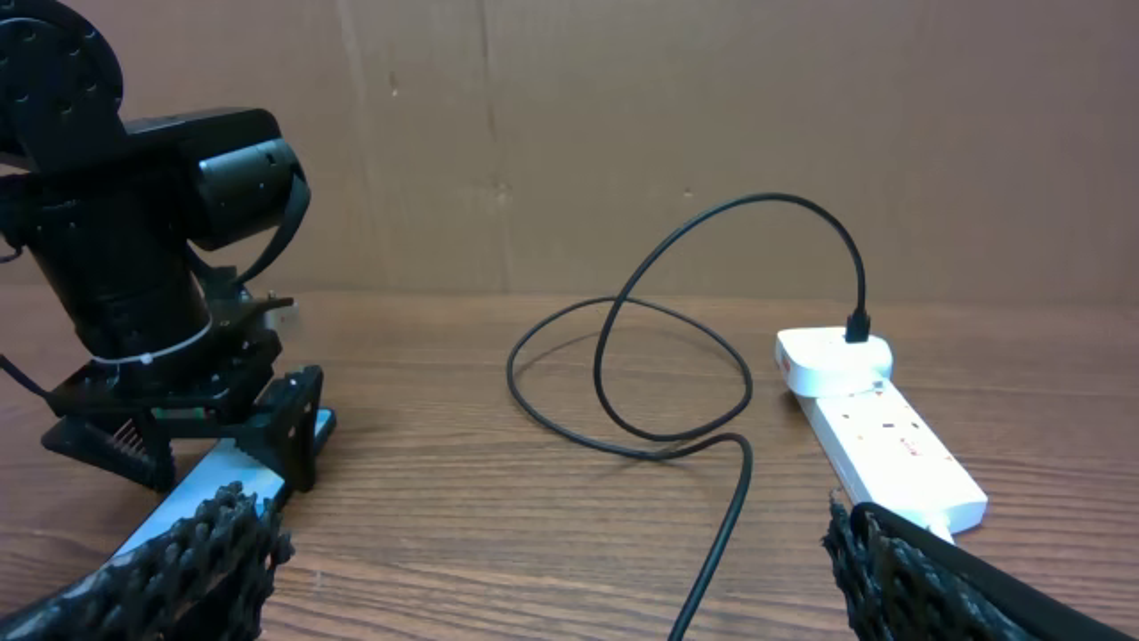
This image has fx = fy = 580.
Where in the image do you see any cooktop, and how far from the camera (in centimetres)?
No cooktop in view, so I can't say.

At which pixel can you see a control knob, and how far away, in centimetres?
The camera can't see the control knob from here.

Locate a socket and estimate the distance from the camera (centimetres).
x=890, y=444, 34.7 centimetres

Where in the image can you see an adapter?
x=833, y=362

